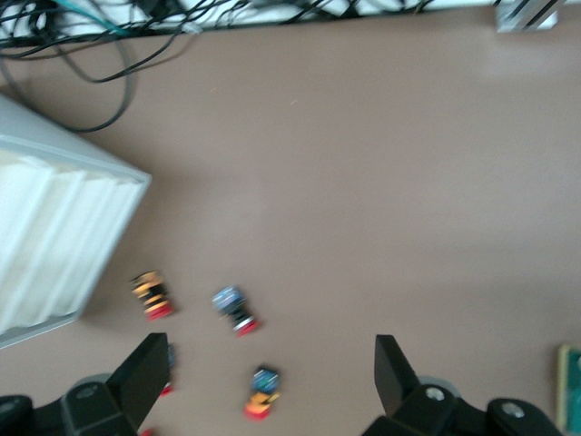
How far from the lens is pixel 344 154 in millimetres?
568

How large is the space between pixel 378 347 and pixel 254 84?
53.1 centimetres

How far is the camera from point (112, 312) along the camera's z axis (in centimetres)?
60.5

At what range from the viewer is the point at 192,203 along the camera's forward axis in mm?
593

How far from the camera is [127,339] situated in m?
0.602

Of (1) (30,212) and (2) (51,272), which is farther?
(2) (51,272)

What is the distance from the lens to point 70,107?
0.616 metres

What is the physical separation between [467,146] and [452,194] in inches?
3.12

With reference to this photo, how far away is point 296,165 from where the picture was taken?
22.67 inches

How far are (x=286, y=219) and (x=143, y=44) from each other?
1.290ft

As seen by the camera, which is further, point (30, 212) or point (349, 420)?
point (349, 420)

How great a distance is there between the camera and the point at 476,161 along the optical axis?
1.797 ft

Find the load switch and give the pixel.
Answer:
(569, 386)

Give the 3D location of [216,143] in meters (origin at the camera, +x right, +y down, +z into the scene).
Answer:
(-0.129, -0.132, 0.590)

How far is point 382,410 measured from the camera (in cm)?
55.6

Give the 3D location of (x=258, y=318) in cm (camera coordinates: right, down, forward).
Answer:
(-5.8, 15.9, 57.8)

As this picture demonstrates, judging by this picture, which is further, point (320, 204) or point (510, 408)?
point (320, 204)

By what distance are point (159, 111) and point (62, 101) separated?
0.182 meters
